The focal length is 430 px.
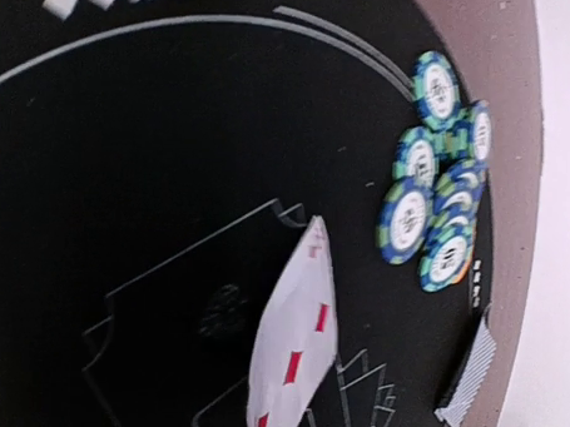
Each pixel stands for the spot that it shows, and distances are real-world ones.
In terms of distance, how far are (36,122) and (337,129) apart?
0.10m

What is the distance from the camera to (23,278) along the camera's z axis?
0.256ft

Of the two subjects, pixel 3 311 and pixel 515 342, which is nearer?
pixel 3 311

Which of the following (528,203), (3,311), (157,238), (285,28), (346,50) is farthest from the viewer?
(528,203)

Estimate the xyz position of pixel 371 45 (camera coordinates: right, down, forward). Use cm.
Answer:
(3.5, -6.7, 16.0)

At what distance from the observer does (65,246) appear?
8.5 cm

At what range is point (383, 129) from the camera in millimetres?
170

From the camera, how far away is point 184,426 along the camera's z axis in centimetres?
11.4

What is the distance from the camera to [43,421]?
82 millimetres

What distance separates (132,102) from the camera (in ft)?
0.30

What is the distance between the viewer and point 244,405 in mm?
131

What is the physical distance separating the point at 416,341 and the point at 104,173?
0.19 meters

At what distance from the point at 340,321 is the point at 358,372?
0.04 metres

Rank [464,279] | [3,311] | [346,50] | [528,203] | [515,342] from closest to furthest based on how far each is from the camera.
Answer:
[3,311] → [346,50] → [464,279] → [528,203] → [515,342]

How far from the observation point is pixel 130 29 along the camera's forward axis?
90 mm

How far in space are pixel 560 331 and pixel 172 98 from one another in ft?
1.82

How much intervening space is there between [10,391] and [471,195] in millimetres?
214

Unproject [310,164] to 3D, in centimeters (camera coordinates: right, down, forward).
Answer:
(0.8, -1.6, 13.9)

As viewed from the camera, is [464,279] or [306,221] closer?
[306,221]

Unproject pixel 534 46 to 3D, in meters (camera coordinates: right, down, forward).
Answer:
(0.286, -0.189, 0.403)

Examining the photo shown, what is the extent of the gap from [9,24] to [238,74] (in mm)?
63

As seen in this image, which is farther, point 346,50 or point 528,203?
point 528,203

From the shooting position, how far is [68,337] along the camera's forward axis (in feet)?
0.28
